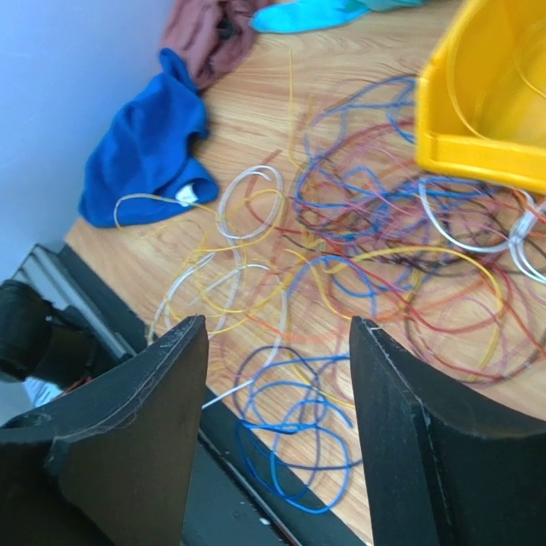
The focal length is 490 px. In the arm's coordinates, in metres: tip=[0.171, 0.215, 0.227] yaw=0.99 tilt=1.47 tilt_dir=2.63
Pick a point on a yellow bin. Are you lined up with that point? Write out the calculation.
Yellow bin: at (528, 58)
Spot straight below the gripper: (469, 454)
Offset right in the image ≈ 0.111 m
Offset up in the image ≈ 0.297 m
Image right, in the arm's axes = (cos(yaw), sin(yaw)) = (cos(0.99), sin(0.99)) = (0.549, 0.836)
Image up, in the arm's axes = (-sin(yaw), cos(yaw)) = (-0.836, 0.549)
Move = offset right · image right + offset up · image up = 0.111 · (0.549, 0.836) + 0.297 · (-0.836, 0.549) = (-0.187, 0.256) m
Target = tip + move = (0.171, 0.215) + (-0.187, 0.256) = (-0.016, 0.471) m
Length of the move = √((-0.187)² + 0.256²) = 0.317 m
Lined up (within 0.02 m)? 0.317 ≥ 0.02, so no
